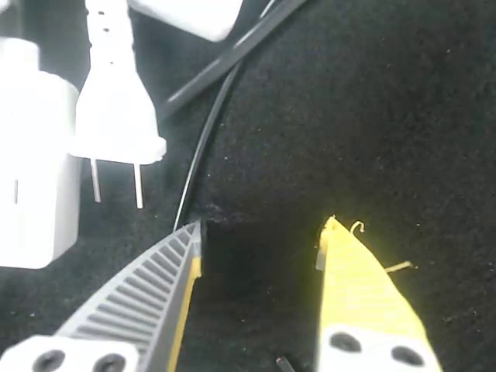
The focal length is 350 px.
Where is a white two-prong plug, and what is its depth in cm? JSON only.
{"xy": [116, 118], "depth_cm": 8.8}
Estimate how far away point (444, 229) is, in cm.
12.6
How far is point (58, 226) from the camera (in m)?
0.09
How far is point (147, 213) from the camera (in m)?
0.11
